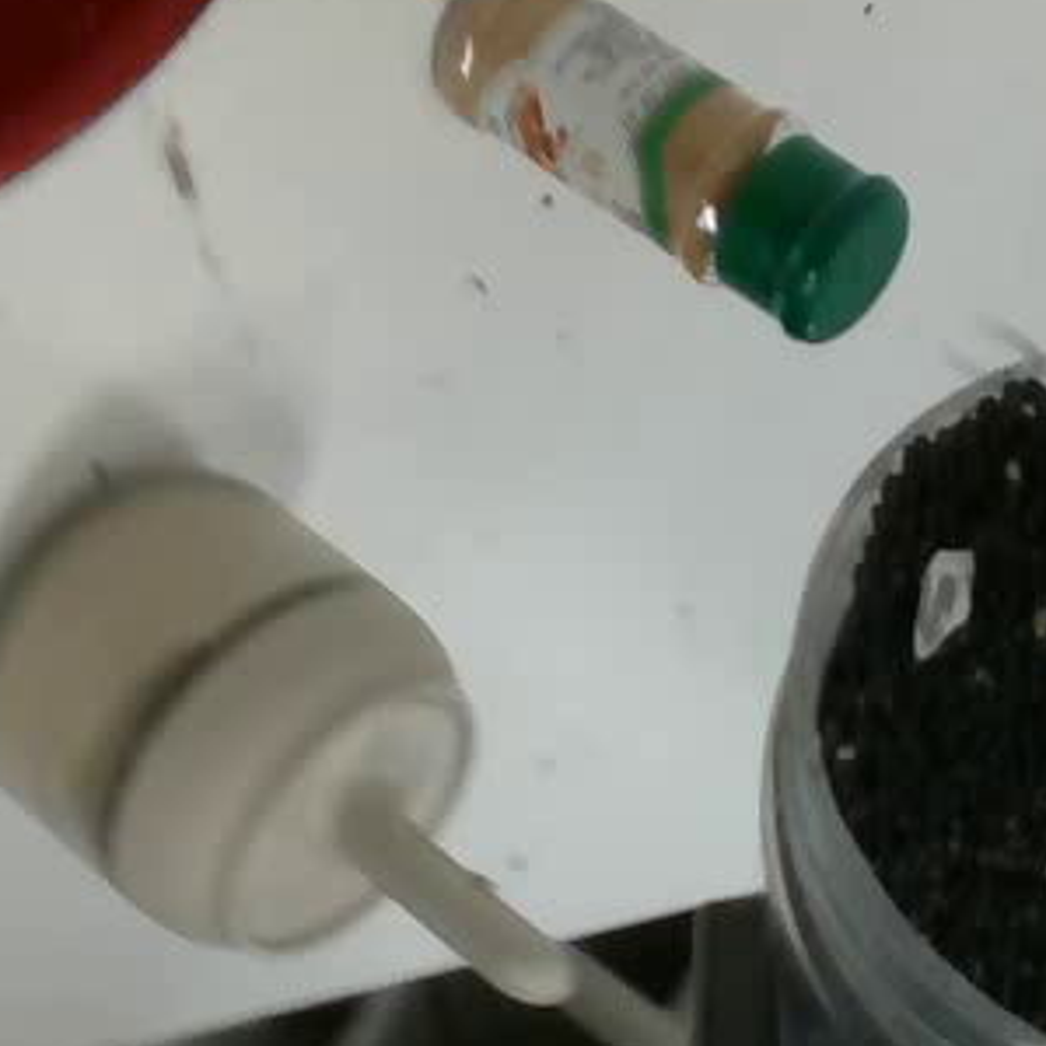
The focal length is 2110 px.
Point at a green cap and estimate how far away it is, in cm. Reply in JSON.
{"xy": [809, 250], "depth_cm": 40.6}
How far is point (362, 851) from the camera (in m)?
0.43
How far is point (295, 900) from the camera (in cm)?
43.3
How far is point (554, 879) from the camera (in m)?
0.76
